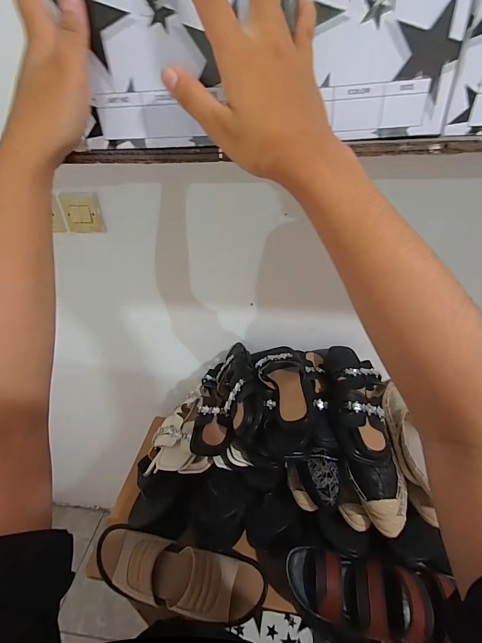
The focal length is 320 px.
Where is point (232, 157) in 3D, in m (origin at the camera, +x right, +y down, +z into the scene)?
(-0.006, -0.116, 0.224)

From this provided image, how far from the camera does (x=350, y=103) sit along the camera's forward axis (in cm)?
25.4

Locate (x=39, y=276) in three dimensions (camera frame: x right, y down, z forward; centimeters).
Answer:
(-15.5, -3.5, 24.2)

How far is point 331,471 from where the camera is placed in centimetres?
59.2

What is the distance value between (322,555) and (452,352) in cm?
54.3

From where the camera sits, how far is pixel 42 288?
248mm

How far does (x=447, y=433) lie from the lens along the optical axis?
0.201 m

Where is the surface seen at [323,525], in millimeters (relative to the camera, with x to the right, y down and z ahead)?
(165, 409, 634)

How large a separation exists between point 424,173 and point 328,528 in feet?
3.492

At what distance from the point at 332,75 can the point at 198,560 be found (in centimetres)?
73.4

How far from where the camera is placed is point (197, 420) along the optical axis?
27.16 inches

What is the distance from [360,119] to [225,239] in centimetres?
41.2

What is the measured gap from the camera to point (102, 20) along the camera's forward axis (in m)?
0.225

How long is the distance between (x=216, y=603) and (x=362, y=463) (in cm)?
35.7

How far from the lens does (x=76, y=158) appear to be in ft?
0.896

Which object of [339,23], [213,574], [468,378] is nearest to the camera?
[468,378]

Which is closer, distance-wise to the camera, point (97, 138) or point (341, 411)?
point (97, 138)

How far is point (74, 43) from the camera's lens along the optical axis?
21.7cm

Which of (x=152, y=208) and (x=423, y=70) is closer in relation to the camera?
(x=423, y=70)

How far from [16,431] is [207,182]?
50.3 centimetres

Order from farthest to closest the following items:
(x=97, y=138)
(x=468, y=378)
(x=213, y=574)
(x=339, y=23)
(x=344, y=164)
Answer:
(x=213, y=574) > (x=97, y=138) > (x=339, y=23) > (x=344, y=164) > (x=468, y=378)

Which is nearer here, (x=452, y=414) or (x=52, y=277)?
(x=452, y=414)

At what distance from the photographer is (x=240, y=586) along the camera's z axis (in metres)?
0.574
